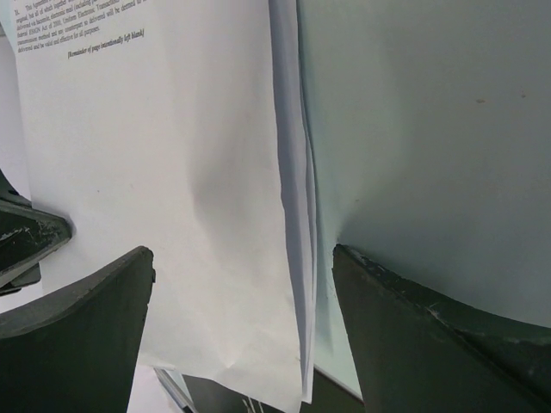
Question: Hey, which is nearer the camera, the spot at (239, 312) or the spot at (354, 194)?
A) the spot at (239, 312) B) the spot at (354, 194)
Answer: B

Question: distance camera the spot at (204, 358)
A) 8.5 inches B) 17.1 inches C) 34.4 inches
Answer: A

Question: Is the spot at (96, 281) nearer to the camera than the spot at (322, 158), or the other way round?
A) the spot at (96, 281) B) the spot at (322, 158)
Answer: A

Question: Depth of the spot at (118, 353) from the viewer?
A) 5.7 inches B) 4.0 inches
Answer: B

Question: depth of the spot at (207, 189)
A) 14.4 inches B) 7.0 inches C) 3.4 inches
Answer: B

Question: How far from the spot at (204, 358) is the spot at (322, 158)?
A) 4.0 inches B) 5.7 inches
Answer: B

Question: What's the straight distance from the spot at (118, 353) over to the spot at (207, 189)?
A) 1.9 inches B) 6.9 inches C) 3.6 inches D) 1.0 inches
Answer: C

